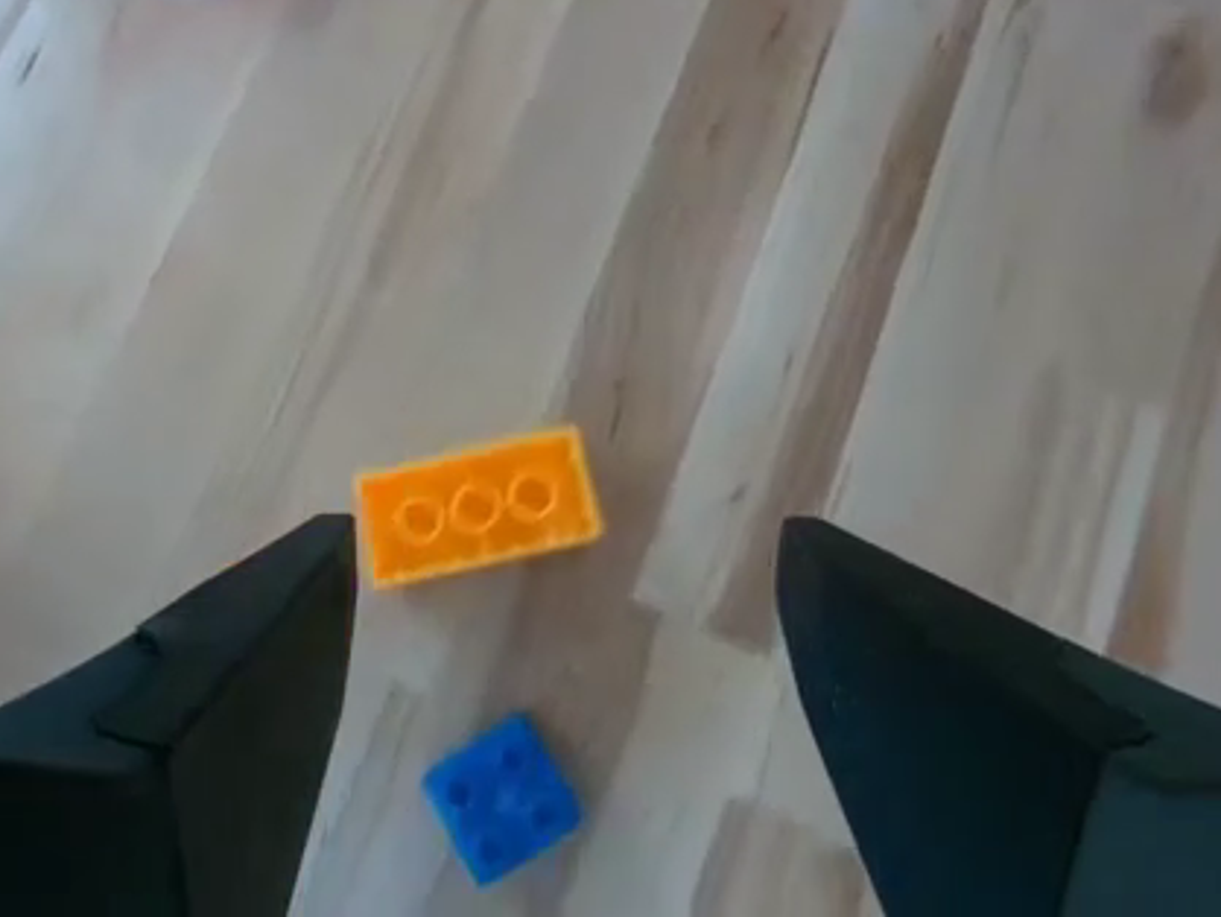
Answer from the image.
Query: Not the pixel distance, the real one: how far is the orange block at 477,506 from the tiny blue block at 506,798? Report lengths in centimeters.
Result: 7.7 centimetres
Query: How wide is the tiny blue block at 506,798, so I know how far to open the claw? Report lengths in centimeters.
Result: 3.4 centimetres
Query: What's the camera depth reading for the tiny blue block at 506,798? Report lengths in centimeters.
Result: 24.6 centimetres
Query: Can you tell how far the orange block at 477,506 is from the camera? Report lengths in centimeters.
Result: 26.2 centimetres
